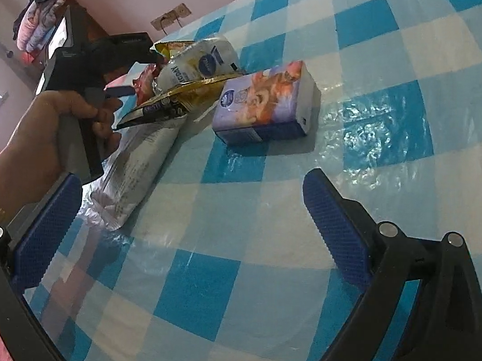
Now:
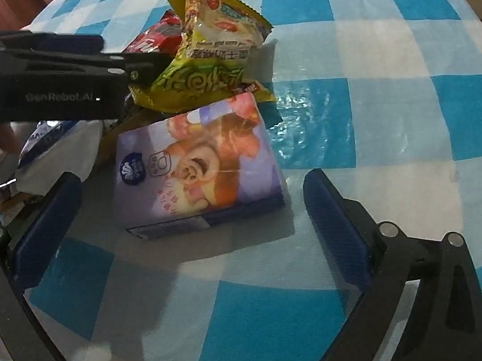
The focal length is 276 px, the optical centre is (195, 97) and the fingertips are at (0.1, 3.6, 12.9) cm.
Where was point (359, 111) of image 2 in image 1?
[431, 106]
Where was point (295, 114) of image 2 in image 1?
[379, 120]
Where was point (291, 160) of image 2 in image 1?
[381, 159]
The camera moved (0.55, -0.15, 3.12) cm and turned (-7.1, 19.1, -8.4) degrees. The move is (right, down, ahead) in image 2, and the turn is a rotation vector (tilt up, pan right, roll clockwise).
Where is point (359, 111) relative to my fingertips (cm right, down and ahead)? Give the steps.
Same point in image 1: (431, 106)
Lens distortion: too large to triangulate
Estimated depth: about 13.0 cm
Right of the camera: about 8.9 cm
Down from the camera: about 0.7 cm
Offset = (right, down, depth) - fingertips = (8.9, 0.7, 13.0) - (0.1, 3.6, 12.9) = (8.8, -2.9, 0.1) cm
Between the fingers? no
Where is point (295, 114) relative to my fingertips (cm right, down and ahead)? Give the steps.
Same point in image 1: (379, 120)
Lens distortion: too large to triangulate
Estimated depth: about 14.4 cm
Right of the camera: about 5.5 cm
Down from the camera: about 0.9 cm
Offset = (right, down, depth) - fingertips = (5.5, 0.9, 14.4) - (0.1, 3.6, 12.9) = (5.4, -2.7, 1.5) cm
Between the fingers? no
